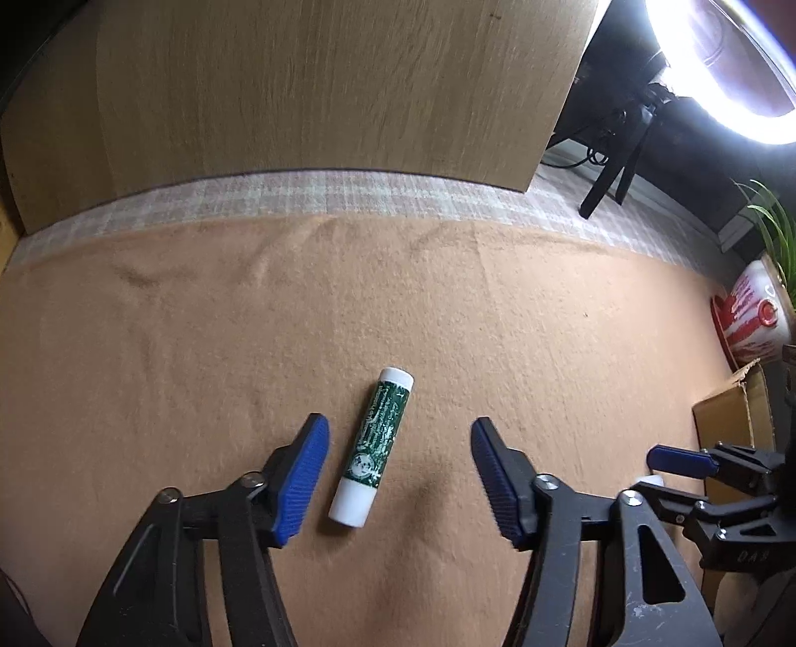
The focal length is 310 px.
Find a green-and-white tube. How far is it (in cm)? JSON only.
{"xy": [354, 495], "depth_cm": 10.9}
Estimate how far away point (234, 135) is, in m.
0.16
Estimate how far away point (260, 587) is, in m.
0.04
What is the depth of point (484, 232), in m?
0.20
